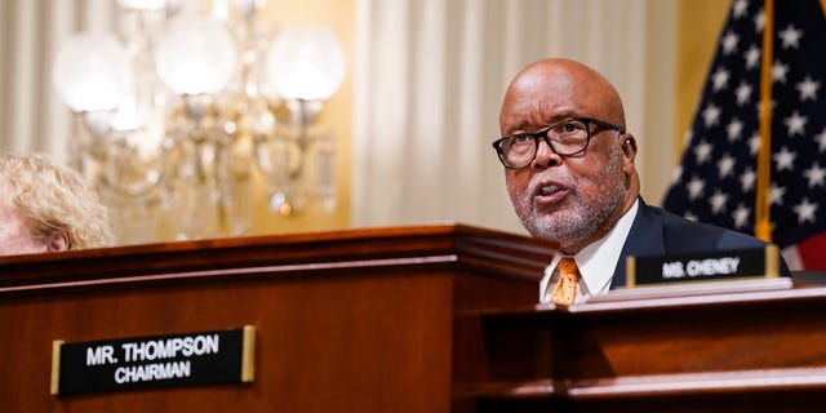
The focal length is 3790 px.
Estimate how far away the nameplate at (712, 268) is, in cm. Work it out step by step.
Opposite edges: (625, 271), (780, 260)
True size ~ 21.4 cm
Apparent size = sqrt((780 - 625)**2 + (271 - 260)**2) = 155 px
Distance from the camera = focal length * true size / apparent size = 3790 * 21.4 / 155 = 523.3 cm
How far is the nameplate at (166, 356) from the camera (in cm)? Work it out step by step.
Opposite edges: (51, 369), (255, 353)
True size ~ 30.3 cm
Apparent size = sqrt((255 - 51)**2 + (369 - 353)**2) = 205 px
Distance from the camera = focal length * true size / apparent size = 3790 * 30.3 / 205 = 560.2 cm
